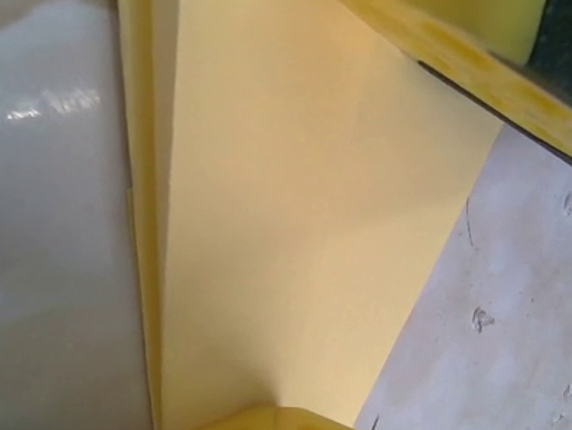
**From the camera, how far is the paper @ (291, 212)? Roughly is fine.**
9 centimeters

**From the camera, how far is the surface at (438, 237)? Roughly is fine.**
12 centimeters

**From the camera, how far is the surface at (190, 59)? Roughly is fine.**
7 centimeters

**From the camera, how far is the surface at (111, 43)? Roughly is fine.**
6 centimeters

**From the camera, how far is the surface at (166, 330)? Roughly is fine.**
7 centimeters

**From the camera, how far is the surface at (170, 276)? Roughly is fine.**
7 centimeters

